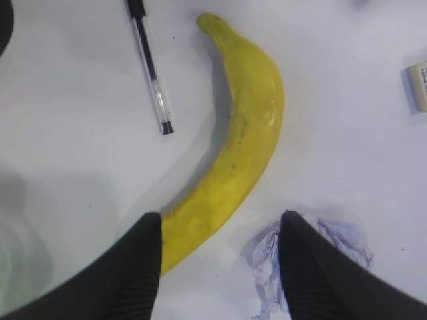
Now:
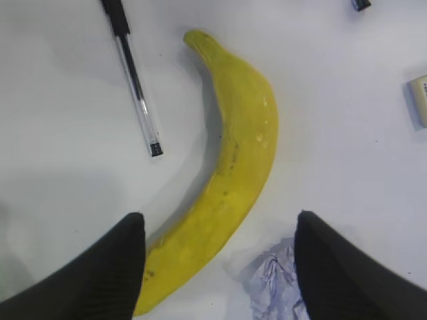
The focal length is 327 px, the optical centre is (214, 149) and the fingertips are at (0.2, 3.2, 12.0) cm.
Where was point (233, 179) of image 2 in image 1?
[241, 153]
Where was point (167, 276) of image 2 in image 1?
[177, 244]
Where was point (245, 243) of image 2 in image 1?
[249, 218]
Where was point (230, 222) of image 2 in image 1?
[237, 194]
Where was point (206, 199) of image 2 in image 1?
[215, 172]
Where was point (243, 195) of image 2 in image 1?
[250, 169]
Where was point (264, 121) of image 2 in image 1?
[271, 100]
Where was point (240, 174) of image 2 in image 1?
[247, 149]
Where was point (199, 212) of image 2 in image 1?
[208, 184]
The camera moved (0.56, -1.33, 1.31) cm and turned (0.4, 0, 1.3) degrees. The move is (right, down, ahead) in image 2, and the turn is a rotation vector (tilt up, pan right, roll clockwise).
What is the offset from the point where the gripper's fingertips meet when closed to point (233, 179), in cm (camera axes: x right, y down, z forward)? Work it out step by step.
In image 1: (241, 153)
Lens distortion: small
Without the rotation = (241, 153) rotated by (-0.4, 0, -1.3) degrees = (241, 155)
Parallax in y = 155 − 179 = -24 px
Pixels from centre = 155 − 149 = 6 px
Depth = (focal length × move down − pixels from centre × move ahead) / parallax = (327 × (-1.33) − 6 × 1.31) / (-24) = (-434.91 − 7.86) / (-24) = -442.77 / (-24) = 18.4 cm
Right of the camera = (x − centre x) × depth / focal length = (233 − 214) × 18.4 / 327 = 1.1 cm
Down from the camera = (y − centre y) × depth / focal length = (179 − 149) × 18.4 / 327 = 1.7 cm
Offset = (right, down, depth) − fingertips = (1.1, 1.7, 18.4) − (0.2, 3.2, 12.0) = (0.9, -1.5, 6.4) cm
Between the fingers? no
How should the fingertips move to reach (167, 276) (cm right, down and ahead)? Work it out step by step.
In image 1: (177, 244)
Lens distortion: small
Without the rotation = (177, 244) rotated by (-0.4, 0, -1.3) degrees = (179, 247)
Parallax in y = 247 − 276 = -29 px
Pixels from centre = 247 − 149 = 98 px
Depth = (focal length × move down − pixels from centre × move ahead) / parallax = (327 × (-1.33) − 98 × 1.31) / (-29) = (-434.91 − 128.38) / (-29) = -563.29 / (-29) = 19.4 cm
Right of the camera = (x − centre x) × depth / focal length = (167 − 214) × 19.4 / 327 = -2.8 cm
Down from the camera = (y − centre y) × depth / focal length = (276 − 149) × 19.4 / 327 = 7.5 cm
Offset = (right, down, depth) − fingertips = (-2.8, 7.5, 19.4) − (0.2, 3.2, 12.0) = (-3.0, 4.3, 7.4) cm
Between the fingers? no
